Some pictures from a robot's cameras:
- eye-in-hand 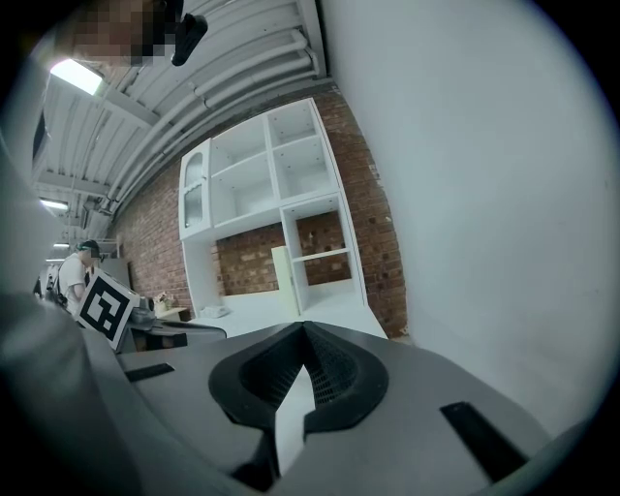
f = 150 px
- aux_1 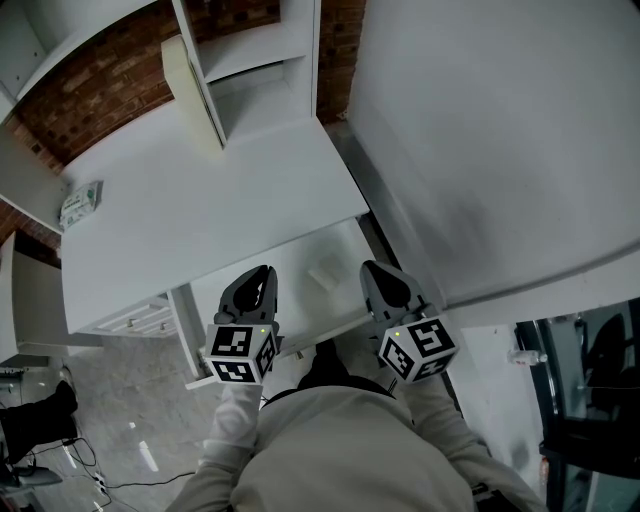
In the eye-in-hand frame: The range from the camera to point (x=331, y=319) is 525mm.
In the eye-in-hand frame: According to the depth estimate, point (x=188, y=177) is 761mm from the camera.
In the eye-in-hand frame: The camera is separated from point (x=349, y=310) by 561mm.
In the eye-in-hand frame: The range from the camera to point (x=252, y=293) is 997mm.
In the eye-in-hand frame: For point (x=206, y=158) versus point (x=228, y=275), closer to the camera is point (x=206, y=158).
